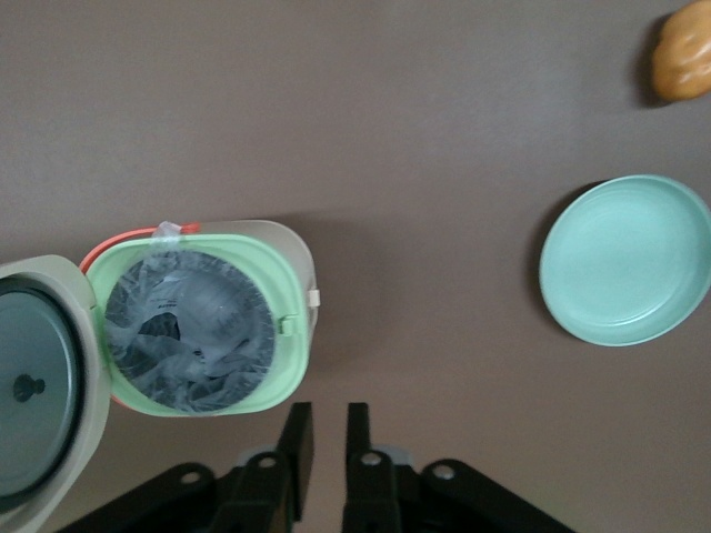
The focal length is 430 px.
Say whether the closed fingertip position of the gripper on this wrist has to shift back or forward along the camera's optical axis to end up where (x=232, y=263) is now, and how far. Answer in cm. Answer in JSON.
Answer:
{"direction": "forward", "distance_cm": 17.7}

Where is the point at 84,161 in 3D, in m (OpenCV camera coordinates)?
(-0.321, -0.123, 0.494)

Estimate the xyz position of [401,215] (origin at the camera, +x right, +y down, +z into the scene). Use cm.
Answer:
(4.8, -6.0, 50.2)

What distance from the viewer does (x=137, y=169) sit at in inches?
19.49

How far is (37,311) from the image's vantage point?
301 millimetres

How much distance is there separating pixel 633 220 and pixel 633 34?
198mm

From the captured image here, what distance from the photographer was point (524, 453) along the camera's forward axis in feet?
1.872

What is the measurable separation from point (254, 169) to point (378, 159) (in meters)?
0.142

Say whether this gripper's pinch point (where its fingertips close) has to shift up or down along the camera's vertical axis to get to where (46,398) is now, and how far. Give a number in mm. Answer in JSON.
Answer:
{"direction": "down", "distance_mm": 40}

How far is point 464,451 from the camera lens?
571 millimetres

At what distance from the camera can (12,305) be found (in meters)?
0.289

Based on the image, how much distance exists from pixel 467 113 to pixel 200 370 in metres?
0.379

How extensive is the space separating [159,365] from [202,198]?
225mm

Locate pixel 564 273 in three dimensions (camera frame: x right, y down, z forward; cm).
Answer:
(23.9, 0.8, 49.8)

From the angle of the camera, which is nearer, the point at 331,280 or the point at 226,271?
the point at 226,271

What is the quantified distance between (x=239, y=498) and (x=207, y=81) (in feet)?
1.579

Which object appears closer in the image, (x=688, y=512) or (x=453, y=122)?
(x=453, y=122)

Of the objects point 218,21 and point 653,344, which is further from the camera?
point 653,344

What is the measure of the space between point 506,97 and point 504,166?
74mm

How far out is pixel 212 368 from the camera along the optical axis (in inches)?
13.86

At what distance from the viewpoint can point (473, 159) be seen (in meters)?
0.486

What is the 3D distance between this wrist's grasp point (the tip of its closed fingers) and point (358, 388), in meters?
0.412

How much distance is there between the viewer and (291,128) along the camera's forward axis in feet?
1.580

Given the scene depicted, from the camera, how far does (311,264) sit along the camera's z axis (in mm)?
475

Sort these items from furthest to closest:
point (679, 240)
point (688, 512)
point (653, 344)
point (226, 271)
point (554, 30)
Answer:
1. point (688, 512)
2. point (653, 344)
3. point (679, 240)
4. point (554, 30)
5. point (226, 271)

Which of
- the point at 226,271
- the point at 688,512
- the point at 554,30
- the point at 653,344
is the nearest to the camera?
the point at 226,271

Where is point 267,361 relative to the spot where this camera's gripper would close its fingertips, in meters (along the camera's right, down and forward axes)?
(-0.068, 0.025, 0.200)
